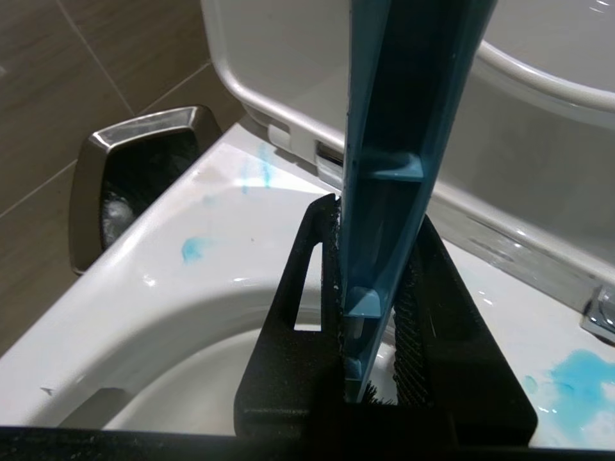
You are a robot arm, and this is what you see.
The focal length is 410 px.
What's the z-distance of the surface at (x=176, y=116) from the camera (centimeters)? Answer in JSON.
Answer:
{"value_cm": 52.5}
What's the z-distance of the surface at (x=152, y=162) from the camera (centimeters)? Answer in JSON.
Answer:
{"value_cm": 52.3}
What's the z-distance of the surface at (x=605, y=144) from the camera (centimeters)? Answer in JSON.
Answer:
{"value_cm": 14.7}
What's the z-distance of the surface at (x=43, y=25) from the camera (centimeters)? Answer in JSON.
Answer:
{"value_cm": 44.4}
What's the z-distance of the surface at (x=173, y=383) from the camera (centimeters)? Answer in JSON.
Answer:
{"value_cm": 28.0}
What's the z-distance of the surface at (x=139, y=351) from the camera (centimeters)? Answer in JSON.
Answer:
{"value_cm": 25.3}
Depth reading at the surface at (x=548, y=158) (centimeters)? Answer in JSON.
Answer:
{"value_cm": 16.7}
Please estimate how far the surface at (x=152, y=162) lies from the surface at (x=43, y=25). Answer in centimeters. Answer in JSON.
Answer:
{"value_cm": 17.2}
